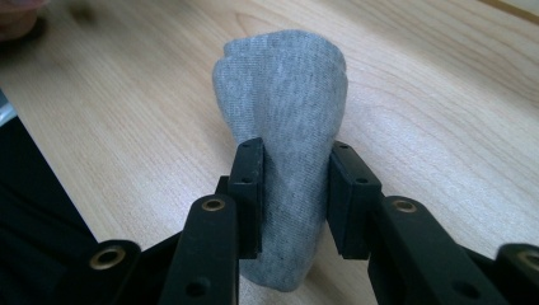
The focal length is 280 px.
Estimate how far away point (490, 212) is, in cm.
10.8
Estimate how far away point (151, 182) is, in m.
0.141
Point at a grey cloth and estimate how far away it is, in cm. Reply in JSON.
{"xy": [281, 81], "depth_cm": 8.5}
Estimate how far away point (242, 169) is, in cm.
7.9
